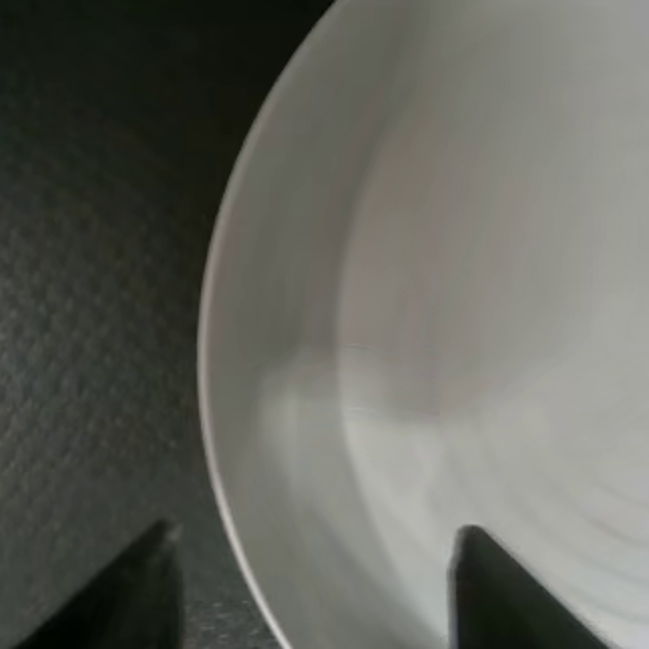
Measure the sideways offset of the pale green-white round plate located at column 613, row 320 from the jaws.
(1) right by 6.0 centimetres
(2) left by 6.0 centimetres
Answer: (1) right by 6.0 centimetres
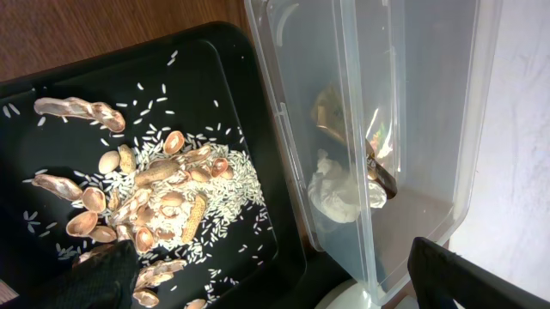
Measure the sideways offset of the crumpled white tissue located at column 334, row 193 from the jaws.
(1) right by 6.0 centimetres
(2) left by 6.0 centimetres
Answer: (1) right by 6.0 centimetres
